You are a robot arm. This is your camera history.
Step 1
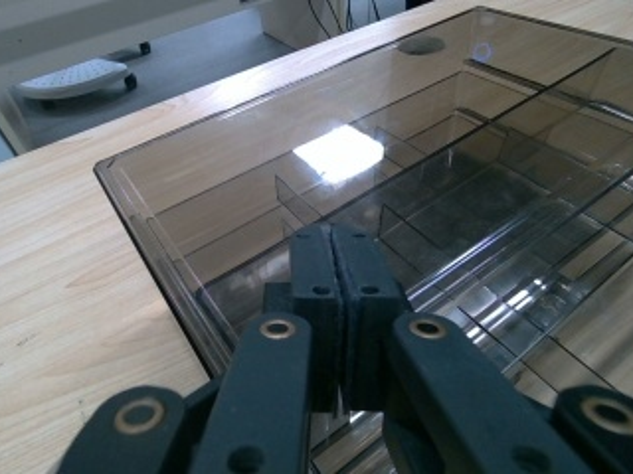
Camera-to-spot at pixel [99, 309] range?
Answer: 24.1 centimeters
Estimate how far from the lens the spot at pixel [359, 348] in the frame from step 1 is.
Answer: 8.2 centimeters
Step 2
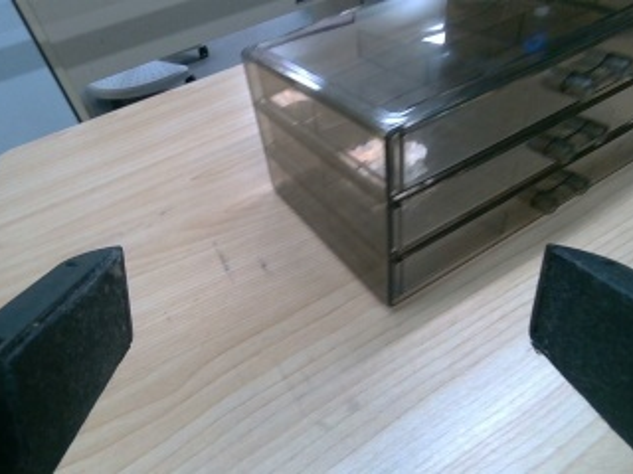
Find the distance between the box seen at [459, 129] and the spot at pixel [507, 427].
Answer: 12.5 centimeters
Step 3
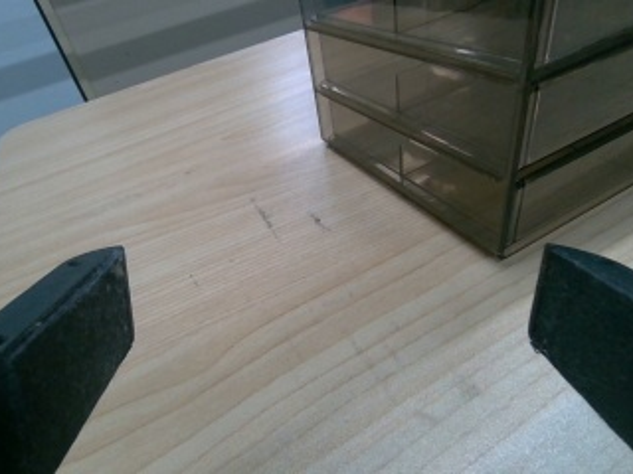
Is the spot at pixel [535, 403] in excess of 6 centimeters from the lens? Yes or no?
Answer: yes
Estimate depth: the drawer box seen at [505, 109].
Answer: 13.6 centimeters
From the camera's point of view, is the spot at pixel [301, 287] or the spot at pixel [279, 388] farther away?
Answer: the spot at pixel [301, 287]
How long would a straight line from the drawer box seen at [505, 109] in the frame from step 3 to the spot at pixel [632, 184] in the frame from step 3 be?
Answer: 9.7 centimeters
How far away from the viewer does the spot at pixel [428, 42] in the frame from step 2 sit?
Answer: 21.8 centimeters
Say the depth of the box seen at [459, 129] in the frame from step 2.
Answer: 18.0 centimeters
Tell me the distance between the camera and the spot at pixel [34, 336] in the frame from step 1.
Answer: 23.0 centimeters
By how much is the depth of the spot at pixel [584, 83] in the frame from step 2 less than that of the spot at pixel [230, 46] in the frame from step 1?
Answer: 166.7 centimeters
